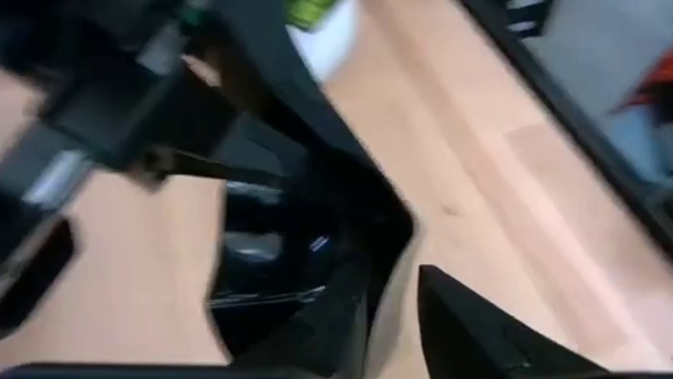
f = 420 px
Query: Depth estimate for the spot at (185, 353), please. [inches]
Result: 10.9 in
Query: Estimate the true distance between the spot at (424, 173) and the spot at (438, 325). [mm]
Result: 263 mm
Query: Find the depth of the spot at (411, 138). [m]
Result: 0.357 m
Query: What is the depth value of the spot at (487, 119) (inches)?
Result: 14.2 in
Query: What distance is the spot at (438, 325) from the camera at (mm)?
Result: 81 mm
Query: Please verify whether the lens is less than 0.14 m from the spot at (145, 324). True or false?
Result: false
